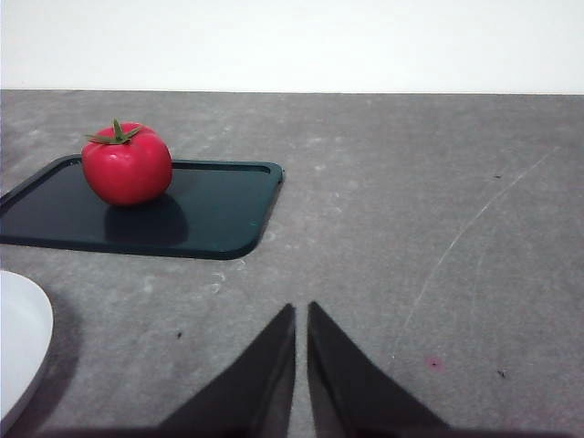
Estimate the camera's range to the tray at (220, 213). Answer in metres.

0.380m

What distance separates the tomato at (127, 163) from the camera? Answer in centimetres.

35.6cm

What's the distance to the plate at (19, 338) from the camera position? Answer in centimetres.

26.1cm

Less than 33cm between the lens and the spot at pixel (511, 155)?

No

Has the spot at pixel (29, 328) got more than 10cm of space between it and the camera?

Yes

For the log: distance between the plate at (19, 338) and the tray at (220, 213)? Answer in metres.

0.177m

